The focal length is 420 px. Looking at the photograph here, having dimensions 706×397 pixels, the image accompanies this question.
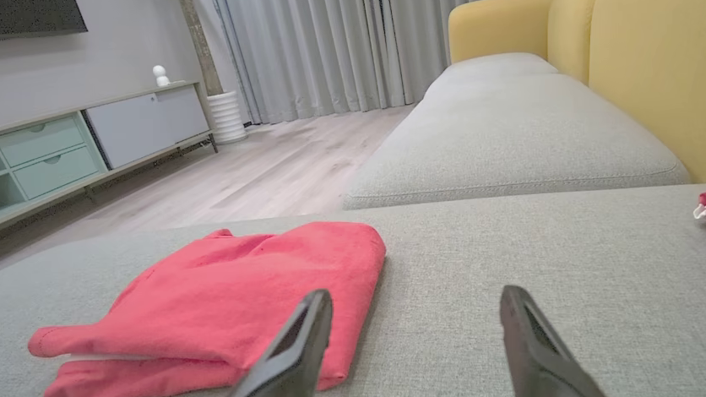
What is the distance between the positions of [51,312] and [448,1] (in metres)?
3.649

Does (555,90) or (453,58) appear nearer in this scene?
(555,90)

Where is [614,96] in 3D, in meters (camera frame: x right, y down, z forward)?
(0.689, -0.275, 1.067)

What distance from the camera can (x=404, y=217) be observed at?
436mm

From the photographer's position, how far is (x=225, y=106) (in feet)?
11.423

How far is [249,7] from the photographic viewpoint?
399.8 cm

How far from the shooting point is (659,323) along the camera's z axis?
209mm

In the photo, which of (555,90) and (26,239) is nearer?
(555,90)

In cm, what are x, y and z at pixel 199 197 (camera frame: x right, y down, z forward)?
(-75.2, 0.3, 220.3)

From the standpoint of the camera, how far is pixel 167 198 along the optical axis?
2.326m

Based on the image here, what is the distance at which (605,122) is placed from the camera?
0.721m

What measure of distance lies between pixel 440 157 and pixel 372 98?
130.65 inches

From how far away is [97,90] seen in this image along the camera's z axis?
2.851 m

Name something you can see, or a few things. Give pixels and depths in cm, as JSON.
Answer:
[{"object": "white pot", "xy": [225, 116], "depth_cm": 348.7}, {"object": "cabinet", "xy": [139, 121], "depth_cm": 264.7}, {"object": "plant", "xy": [186, 6], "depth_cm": 339.7}]

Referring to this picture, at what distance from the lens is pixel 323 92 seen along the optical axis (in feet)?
13.292

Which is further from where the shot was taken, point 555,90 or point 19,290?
point 555,90

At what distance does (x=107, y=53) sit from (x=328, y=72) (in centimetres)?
167.5

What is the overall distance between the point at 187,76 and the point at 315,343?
3851 millimetres
